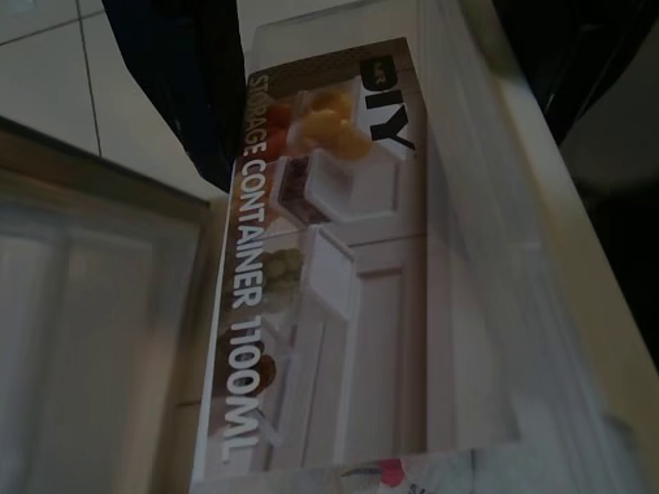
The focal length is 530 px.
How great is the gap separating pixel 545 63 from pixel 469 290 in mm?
37

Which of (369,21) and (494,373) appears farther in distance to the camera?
(369,21)

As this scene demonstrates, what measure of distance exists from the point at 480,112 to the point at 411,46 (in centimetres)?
3.6

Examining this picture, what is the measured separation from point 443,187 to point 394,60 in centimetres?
3.5

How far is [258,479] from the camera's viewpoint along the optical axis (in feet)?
0.24

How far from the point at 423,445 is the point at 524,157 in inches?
1.67

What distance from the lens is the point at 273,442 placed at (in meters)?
0.07

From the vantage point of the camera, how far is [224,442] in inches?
2.87

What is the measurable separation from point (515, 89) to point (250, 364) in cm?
5.6

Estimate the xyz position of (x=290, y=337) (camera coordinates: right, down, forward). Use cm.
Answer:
(-0.6, 1.3, 7.9)

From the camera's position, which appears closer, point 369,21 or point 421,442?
point 421,442

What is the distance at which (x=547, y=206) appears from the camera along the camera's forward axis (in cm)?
7.2

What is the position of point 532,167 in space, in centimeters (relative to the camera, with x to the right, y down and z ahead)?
(2.8, -1.1, 7.3)

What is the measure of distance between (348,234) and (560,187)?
33 millimetres

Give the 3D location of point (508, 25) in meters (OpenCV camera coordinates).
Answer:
(0.030, -0.037, 0.088)

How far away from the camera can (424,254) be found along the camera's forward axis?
86 millimetres

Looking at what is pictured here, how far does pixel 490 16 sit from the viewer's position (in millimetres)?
87

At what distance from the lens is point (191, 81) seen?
0.257ft

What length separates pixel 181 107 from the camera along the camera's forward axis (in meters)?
0.08

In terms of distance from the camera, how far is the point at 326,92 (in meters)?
0.10
